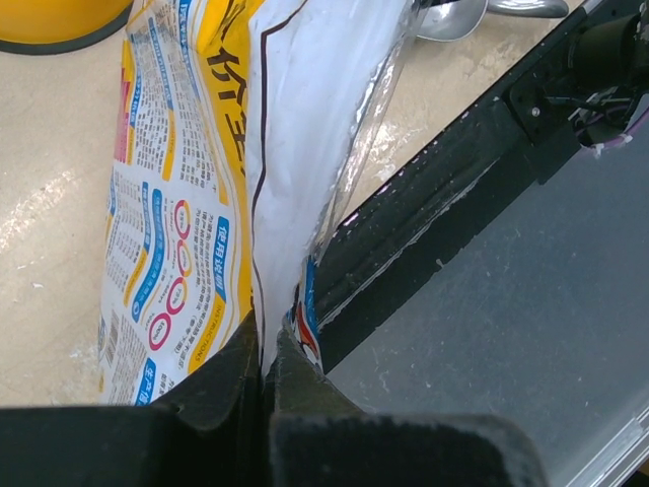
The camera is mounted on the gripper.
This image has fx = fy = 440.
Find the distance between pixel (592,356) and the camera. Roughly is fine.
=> roughly 23 inches
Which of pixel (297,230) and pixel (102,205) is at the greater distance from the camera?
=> pixel (102,205)
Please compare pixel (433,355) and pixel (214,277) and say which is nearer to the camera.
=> pixel (214,277)
